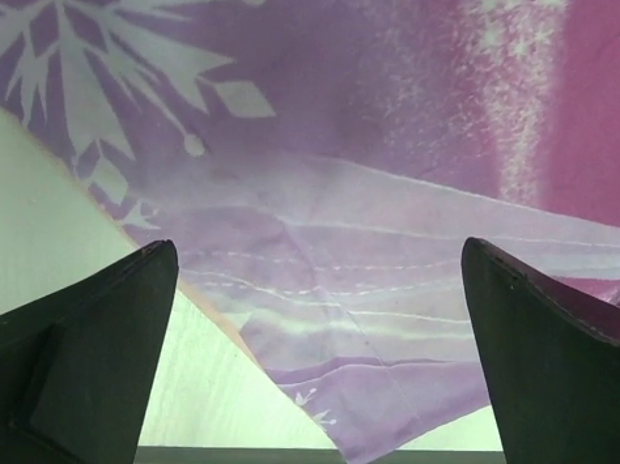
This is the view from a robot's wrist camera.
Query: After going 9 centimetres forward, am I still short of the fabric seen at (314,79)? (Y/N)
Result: N
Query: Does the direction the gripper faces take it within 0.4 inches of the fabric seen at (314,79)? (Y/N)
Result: N
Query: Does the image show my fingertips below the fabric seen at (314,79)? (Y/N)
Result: Y
